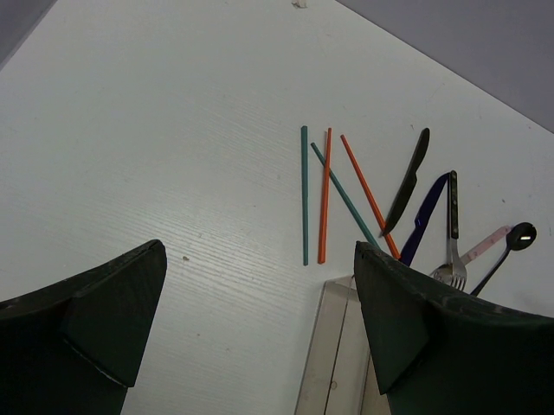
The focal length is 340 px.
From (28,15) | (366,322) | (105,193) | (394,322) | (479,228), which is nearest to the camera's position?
(394,322)

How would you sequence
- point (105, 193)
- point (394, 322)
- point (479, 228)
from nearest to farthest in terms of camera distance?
1. point (394, 322)
2. point (105, 193)
3. point (479, 228)

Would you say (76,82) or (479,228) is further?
(479,228)

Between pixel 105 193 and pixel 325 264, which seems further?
pixel 325 264

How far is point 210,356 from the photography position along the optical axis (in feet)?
1.13

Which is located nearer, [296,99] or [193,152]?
[193,152]

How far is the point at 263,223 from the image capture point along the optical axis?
0.41 metres

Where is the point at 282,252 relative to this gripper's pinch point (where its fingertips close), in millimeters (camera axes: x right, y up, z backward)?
(20, -32, -253)

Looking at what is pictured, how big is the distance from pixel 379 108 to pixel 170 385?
0.47 m

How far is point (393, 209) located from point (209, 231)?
0.846 feet

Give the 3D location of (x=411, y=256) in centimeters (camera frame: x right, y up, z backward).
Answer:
(19.3, -6.2, -46.3)

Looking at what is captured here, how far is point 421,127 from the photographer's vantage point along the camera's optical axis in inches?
21.50

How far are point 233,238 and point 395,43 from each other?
45.6 cm

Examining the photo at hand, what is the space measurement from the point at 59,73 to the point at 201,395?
37.5cm

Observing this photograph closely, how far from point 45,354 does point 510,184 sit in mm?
696

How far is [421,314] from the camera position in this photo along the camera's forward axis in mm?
82

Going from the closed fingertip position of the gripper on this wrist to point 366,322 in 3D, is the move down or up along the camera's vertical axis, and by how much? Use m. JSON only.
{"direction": "down", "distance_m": 0.026}

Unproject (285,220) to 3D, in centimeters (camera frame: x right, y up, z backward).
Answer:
(1.8, -1.1, -41.5)

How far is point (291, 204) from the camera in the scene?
42.5 centimetres

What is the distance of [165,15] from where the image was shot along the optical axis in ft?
1.44

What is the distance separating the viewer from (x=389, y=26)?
1.897ft

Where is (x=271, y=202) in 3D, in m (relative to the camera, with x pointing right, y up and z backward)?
(0.001, 0.010, -0.415)

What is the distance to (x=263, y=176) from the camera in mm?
422

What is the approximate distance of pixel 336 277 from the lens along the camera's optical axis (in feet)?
1.37

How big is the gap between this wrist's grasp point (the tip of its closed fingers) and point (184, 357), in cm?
24.0

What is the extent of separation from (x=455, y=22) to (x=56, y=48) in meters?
0.58

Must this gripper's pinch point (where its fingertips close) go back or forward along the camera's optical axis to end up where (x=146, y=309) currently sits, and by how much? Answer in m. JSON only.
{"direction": "back", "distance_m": 0.022}
